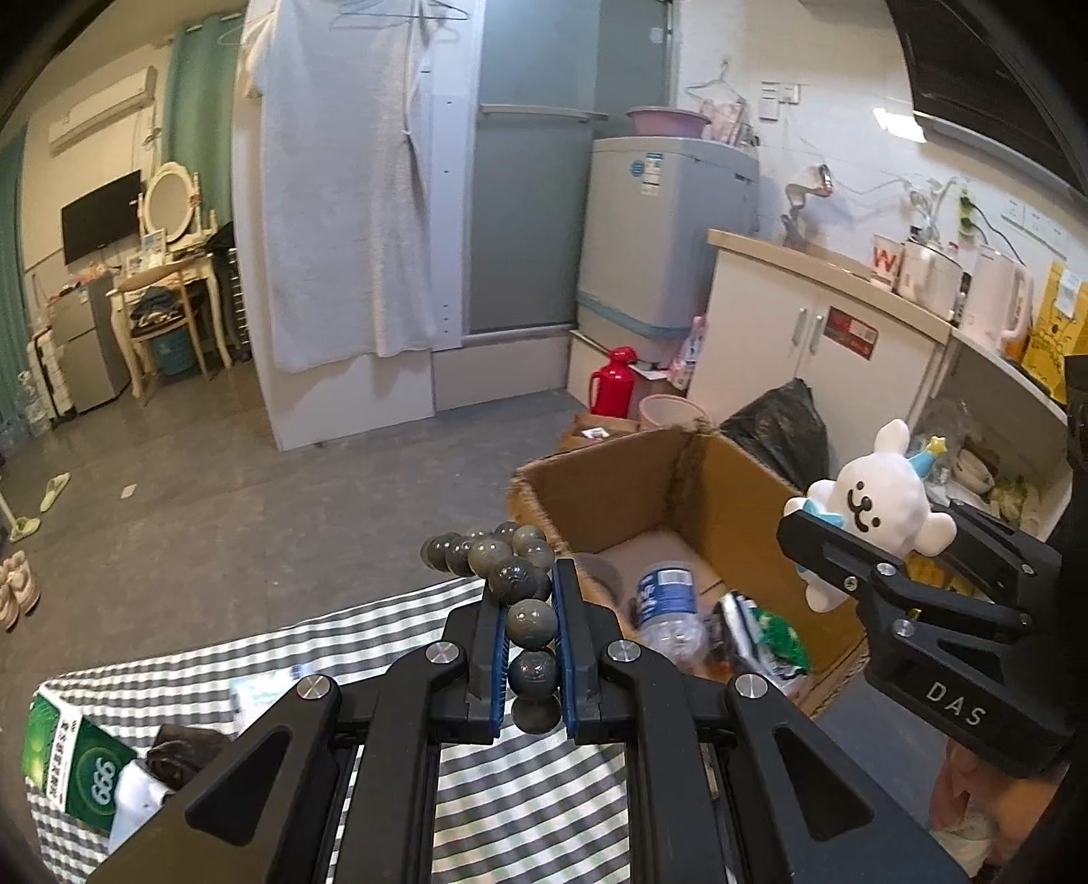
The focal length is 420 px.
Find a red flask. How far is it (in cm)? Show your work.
Location: (617, 379)
Opposite edges: (590, 377), (634, 384)
Span in pixels = sqrt((634 - 590)**2 + (384 - 377)**2) = 45 px
Physical span ~ 14.2 cm
Depth = focal length * physical span / span in pixels = 420 * 14.2 / 45 = 132.5 cm
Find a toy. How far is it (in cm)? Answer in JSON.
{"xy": [878, 502], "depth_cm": 11.1}
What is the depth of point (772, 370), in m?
0.970
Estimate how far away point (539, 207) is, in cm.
128.6
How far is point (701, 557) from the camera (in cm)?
43.9
